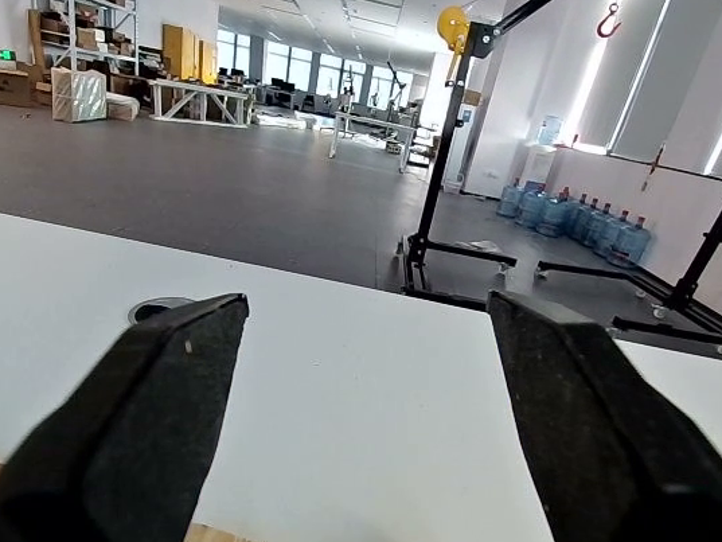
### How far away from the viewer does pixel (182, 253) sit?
I'd estimate 441 mm.

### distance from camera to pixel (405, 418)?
It's 276 mm away.

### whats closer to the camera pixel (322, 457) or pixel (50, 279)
The closer one is pixel (322, 457).

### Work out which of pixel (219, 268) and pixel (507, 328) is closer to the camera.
Pixel (507, 328) is closer to the camera.

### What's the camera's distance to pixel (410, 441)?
259 mm from the camera.

